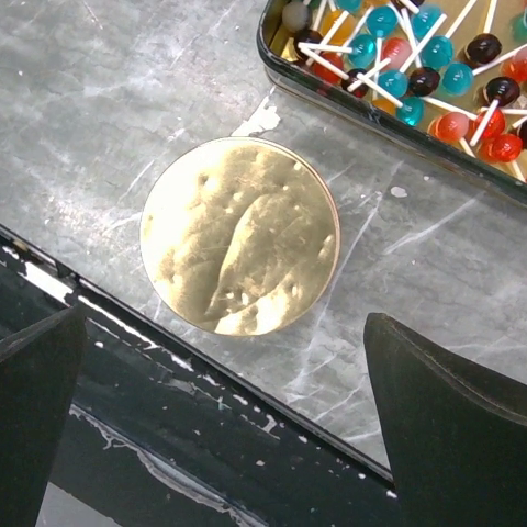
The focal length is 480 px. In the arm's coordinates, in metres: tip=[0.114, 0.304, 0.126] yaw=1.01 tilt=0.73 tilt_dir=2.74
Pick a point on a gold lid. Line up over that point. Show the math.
Gold lid: pixel (240, 220)
Spot straight below the gripper: (246, 288)
Error right in the image: about -0.002 m
Error up in the image: about 0.028 m
Image right, in the arm's axes = (cos(yaw), sin(yaw)) = (cos(1.01), sin(1.01)) = (0.532, 0.847)
Image up, in the arm's axes = (-sin(yaw), cos(yaw)) = (-0.847, 0.532)
Move = error right * image right + error up * image up = -0.002 * (0.532, 0.847) + 0.028 * (-0.847, 0.532) = (-0.025, 0.013) m
New position = tip + move = (0.114, 0.304) + (-0.025, 0.013) = (0.089, 0.317) m
Length of the move = sqrt((-0.025)^2 + 0.013^2) = 0.028 m
Lined up to begin with (within 0.02 m)? 0.028 >= 0.02, so no
